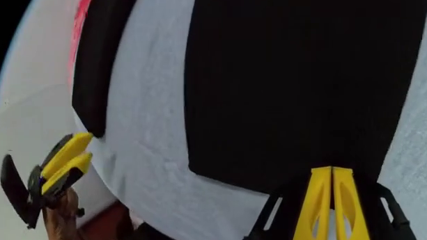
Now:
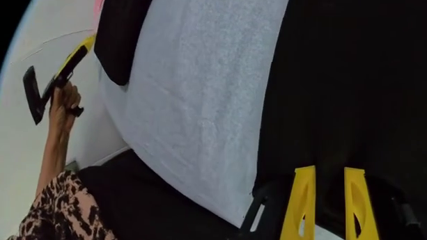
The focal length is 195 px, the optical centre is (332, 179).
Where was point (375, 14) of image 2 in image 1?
[276, 47]
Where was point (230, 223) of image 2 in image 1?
out of view
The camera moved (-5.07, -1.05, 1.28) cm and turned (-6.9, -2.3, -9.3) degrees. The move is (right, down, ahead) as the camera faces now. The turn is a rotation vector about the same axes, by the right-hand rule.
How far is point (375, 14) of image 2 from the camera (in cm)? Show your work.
Same point in image 1: (276, 47)
Lens distortion: too large to triangulate
Depth by eye ≈ 10.5 cm
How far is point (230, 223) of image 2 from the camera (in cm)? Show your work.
Same point in image 1: out of view, so can't triangulate
Depth by eye ≈ 31.4 cm
